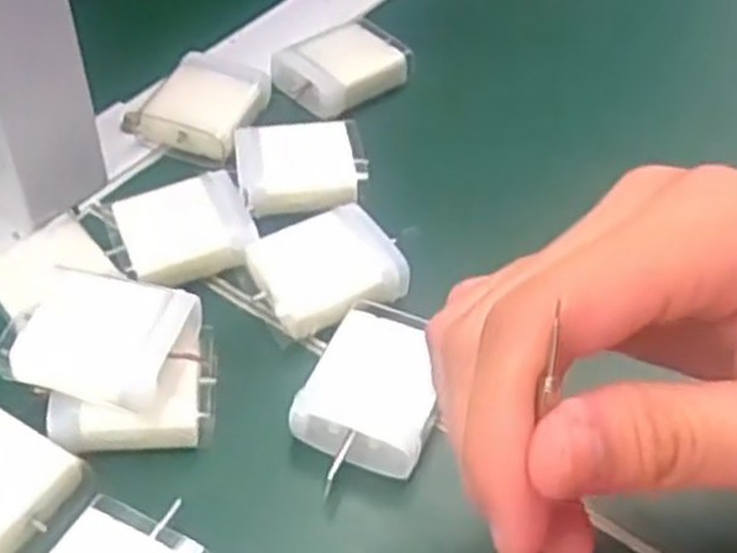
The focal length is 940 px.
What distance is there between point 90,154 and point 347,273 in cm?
12.2

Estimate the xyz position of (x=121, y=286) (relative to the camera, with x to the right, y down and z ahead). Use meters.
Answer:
(-0.080, 0.003, 0.303)

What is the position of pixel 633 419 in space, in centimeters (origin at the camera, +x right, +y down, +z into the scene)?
(5.1, 2.7, 18.3)

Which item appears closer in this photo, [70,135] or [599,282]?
[599,282]

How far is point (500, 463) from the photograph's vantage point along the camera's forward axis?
18.2cm

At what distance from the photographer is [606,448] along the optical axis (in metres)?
0.179

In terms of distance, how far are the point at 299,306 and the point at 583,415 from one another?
0.160m

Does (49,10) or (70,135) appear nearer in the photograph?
(49,10)

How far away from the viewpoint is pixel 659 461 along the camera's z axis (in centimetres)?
18.2

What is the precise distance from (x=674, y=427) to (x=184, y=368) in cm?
15.6

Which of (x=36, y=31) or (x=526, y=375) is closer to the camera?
(x=526, y=375)

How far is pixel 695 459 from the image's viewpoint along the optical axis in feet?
0.597

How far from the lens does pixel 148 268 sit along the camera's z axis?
33.7 cm

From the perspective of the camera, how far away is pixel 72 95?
1.157ft

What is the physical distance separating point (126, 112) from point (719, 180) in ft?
0.941

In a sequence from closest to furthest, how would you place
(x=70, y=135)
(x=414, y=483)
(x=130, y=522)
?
(x=130, y=522)
(x=414, y=483)
(x=70, y=135)

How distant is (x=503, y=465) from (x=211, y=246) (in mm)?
189

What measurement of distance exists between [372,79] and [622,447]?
0.868 feet

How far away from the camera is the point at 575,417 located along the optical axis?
179 mm

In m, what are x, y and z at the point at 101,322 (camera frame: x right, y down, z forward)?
(-0.085, 0.015, 0.296)

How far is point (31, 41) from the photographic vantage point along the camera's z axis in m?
0.332

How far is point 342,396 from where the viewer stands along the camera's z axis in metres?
0.291

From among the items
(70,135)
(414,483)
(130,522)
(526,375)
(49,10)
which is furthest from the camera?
(70,135)
